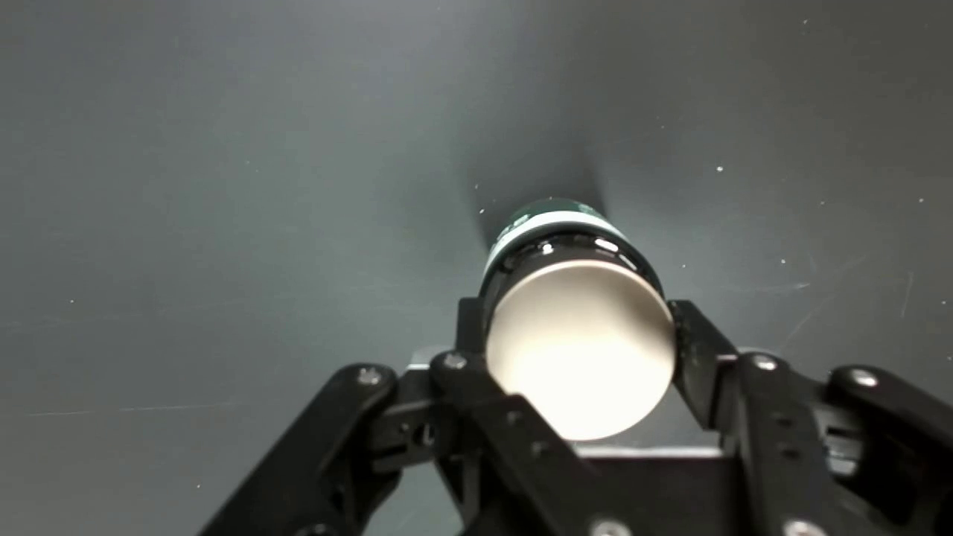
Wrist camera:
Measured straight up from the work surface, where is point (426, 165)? Its height is 0.00 m.
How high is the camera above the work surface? The camera is at 0.28 m.
